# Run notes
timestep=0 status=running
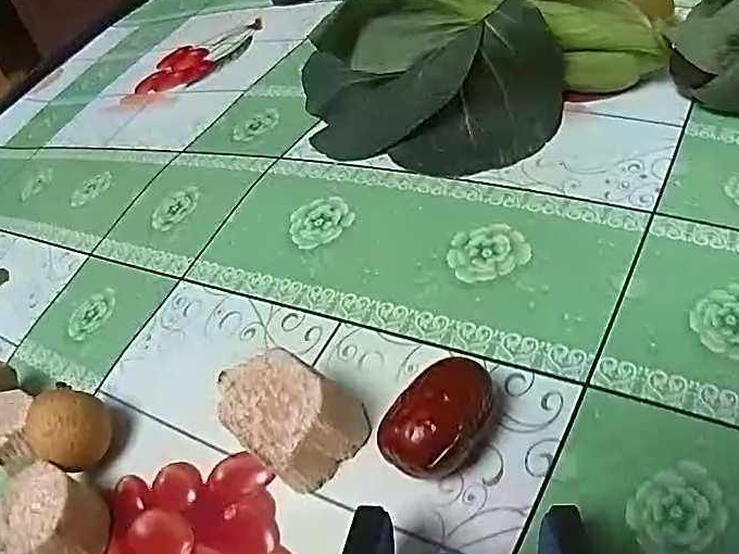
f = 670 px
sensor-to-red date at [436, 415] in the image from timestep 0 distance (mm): 135
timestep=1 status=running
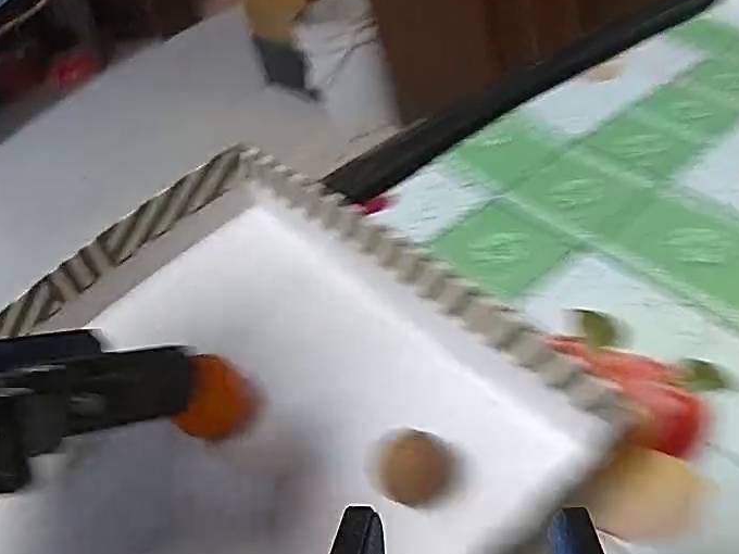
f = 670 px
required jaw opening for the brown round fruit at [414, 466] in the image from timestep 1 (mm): 25
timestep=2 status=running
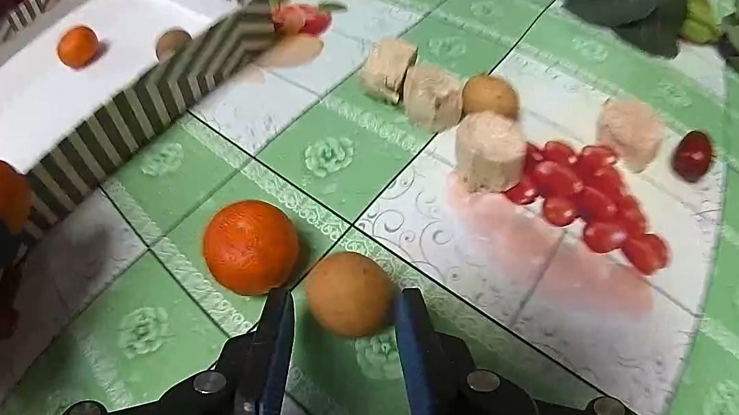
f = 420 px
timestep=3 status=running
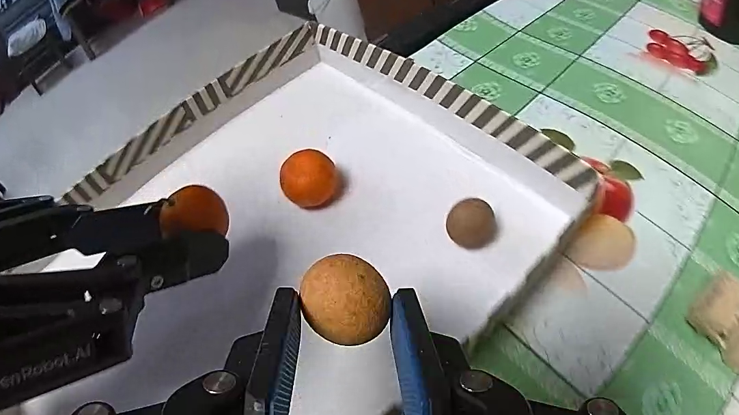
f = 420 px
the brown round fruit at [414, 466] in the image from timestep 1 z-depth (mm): 199
